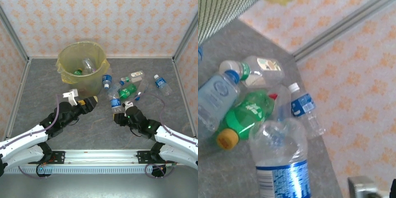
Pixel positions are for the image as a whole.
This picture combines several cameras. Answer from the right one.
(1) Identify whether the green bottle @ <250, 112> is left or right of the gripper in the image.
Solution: Easy: left.
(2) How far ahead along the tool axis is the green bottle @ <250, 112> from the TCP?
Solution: That'd be 26.9 centimetres.
